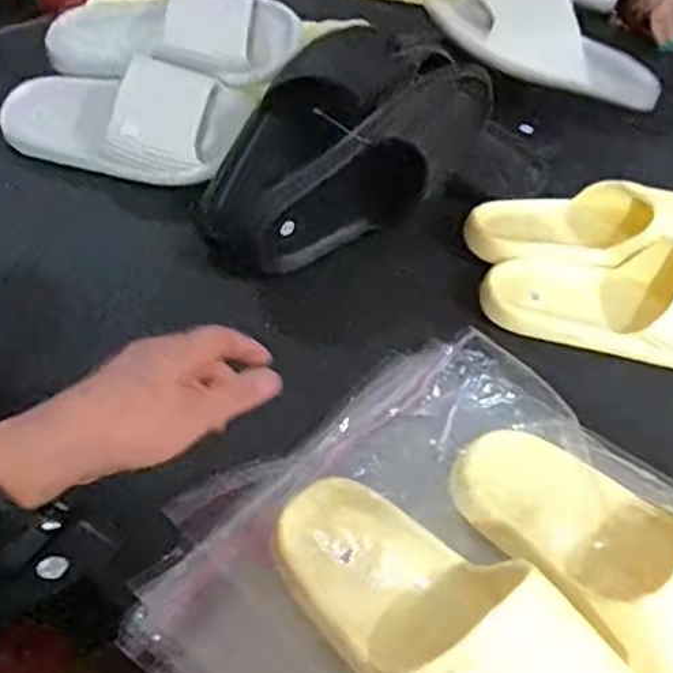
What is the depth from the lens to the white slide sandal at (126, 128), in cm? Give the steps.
Edge pixels: (8, 93), (232, 144)
Actual size across the line of sight ≈ 21.6 cm
Size in the image = √((232 - 8)² + (144 - 93)²) = 230 px
Focal length ≈ 760 px
Distance = focal length × actual size / size in the image = 760 × 21.6 / 230 = 71.4 cm
